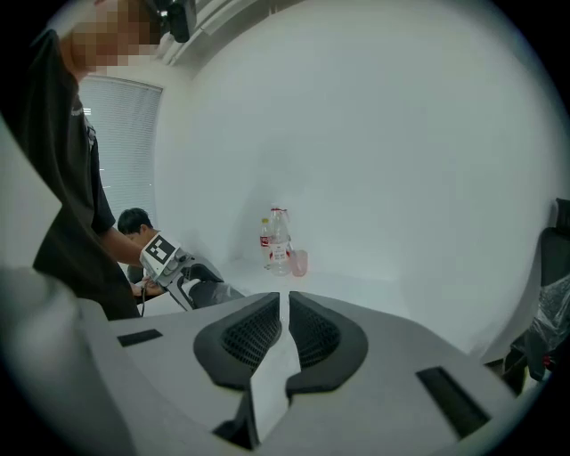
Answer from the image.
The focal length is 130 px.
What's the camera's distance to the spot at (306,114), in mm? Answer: 442
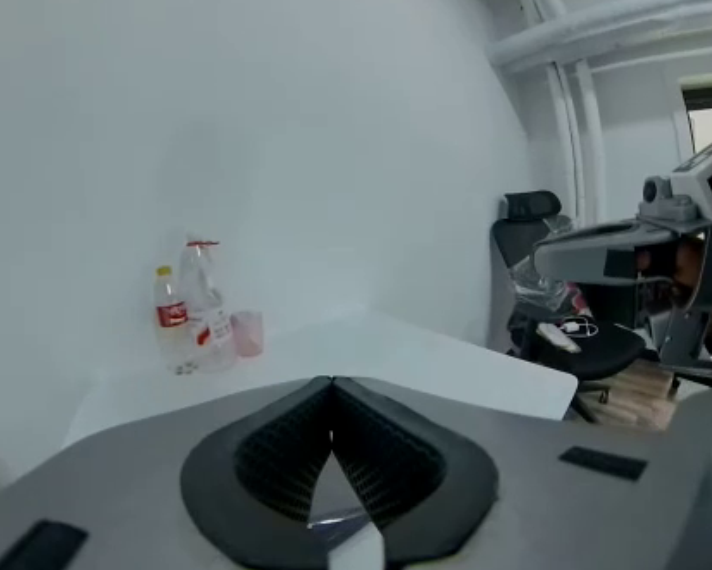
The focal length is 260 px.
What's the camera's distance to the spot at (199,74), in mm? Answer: 422
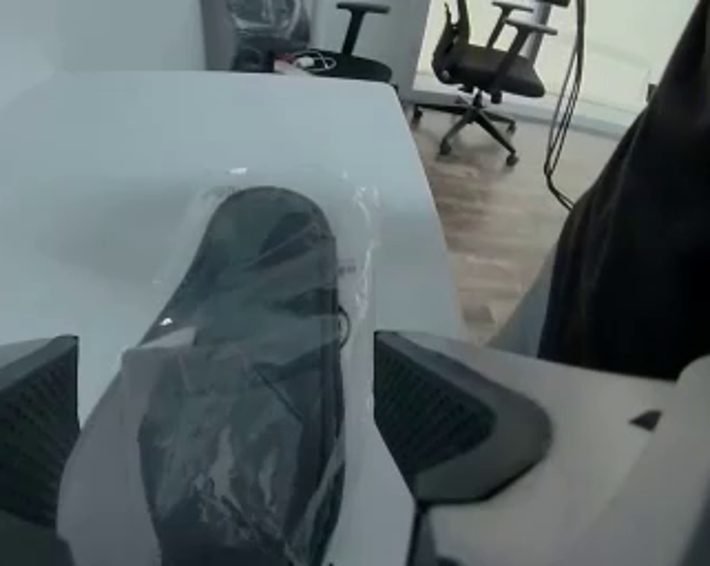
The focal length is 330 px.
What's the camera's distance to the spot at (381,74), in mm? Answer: 1251
